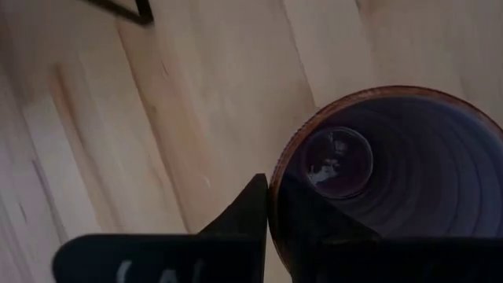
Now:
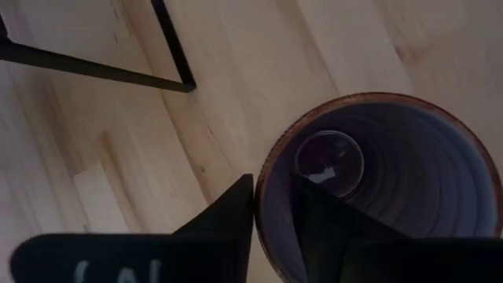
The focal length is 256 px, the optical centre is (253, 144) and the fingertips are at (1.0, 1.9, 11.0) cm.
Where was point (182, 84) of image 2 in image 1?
[137, 15]
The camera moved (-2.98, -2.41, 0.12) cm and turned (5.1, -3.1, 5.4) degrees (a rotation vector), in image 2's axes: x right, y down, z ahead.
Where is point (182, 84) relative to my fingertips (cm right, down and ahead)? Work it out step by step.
In image 1: (137, 15)
Lens distortion: small
Corrected for the turn = (137, 15) rotated by (-5.1, 3.1, -5.4) degrees = (147, 55)
Parallax in x = 147 - 182 = -35 px
Pixels from centre = 147 - 253 = -106 px
Depth = (focal length × move right - pixels from centre × move ahead) / parallax = (256 × (-2.98) - (-106) × 0.12) / (-35) = (-762.88 - (-12.72)) / (-35) = -750.16 / (-35) = 21.4 cm
Right of the camera = (x - centre x) × depth / focal length = (182 - 253) × 21.4 / 256 = -5.9 cm
Down from the camera = (y - centre y) × depth / focal length = (84 - 144) × 21.4 / 256 = -5.0 cm
Offset = (right, down, depth) - fingertips = (-5.9, -5.0, 21.4) - (1.0, 1.9, 11.0) = (-6.9, -6.9, 10.4) cm
Between the fingers? no
